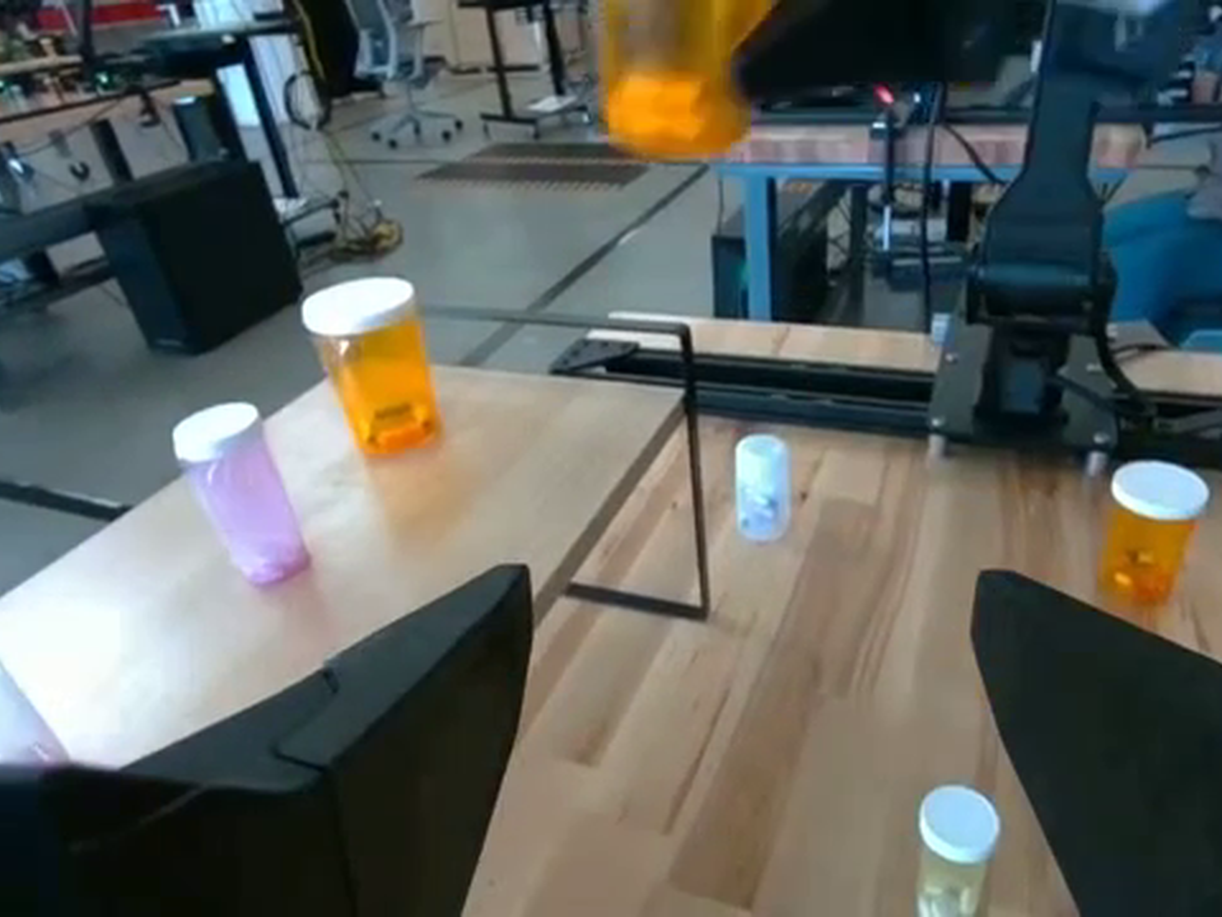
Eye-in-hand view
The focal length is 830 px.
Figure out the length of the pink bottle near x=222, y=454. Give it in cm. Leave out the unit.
6.5

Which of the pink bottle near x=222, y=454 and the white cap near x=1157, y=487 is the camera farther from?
white cap

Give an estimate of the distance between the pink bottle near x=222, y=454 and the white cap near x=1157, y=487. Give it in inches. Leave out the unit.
17.1

